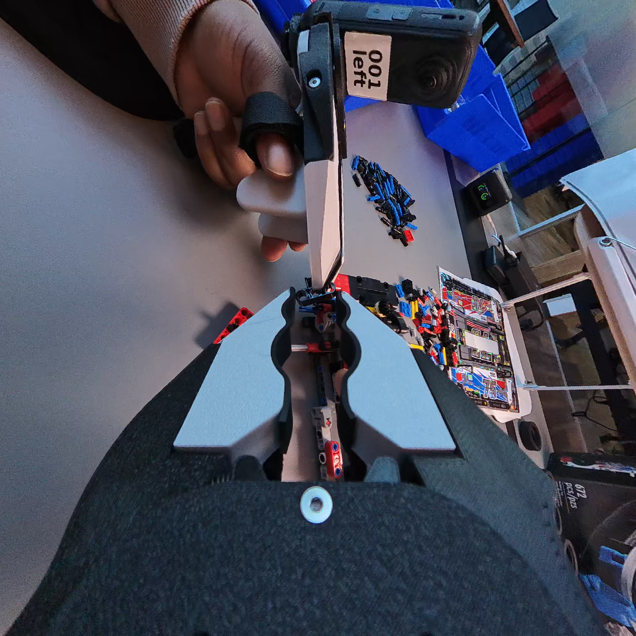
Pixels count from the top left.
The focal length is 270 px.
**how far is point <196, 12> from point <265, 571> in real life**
The distance of point <265, 571> from point <196, 12> is about 25.1 centimetres.

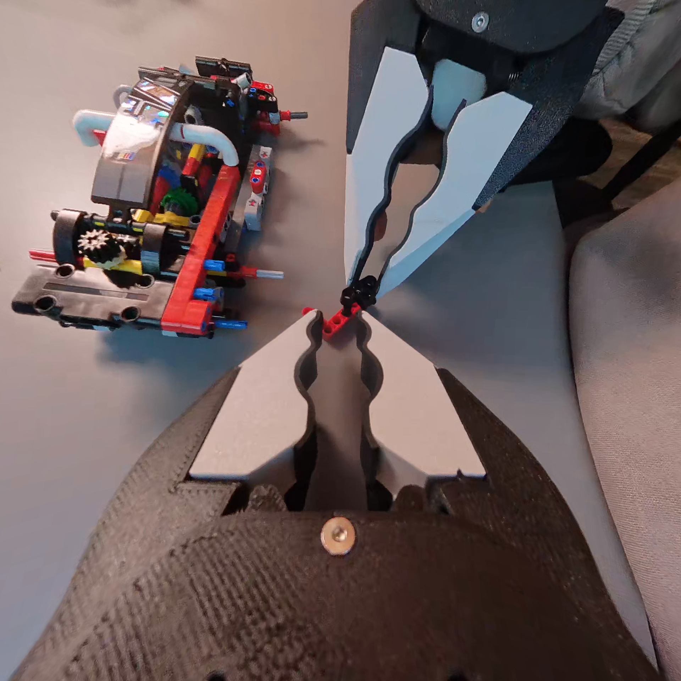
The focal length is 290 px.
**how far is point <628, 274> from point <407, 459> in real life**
The distance of point <407, 459> from point <628, 274> is about 19.5 centimetres.

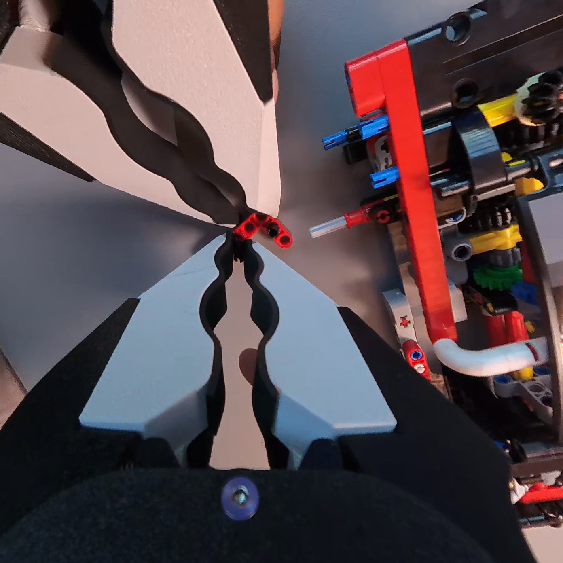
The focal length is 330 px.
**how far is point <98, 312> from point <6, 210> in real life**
The distance of point <6, 210> from point <98, 312> is about 7.1 centimetres.

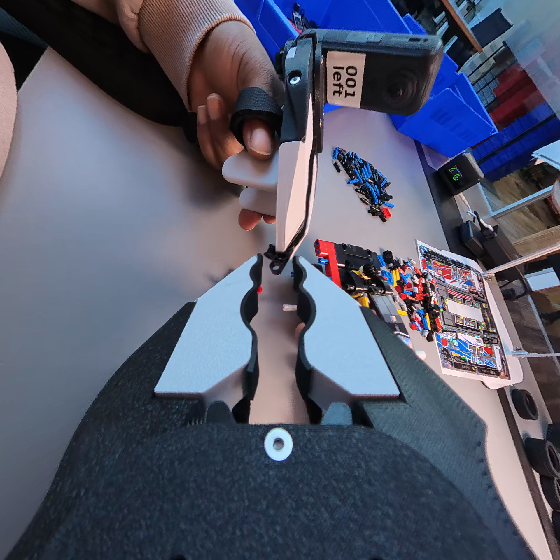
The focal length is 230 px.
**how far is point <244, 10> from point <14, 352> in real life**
The distance of point <14, 352> from point <244, 10> is about 44.9 centimetres.

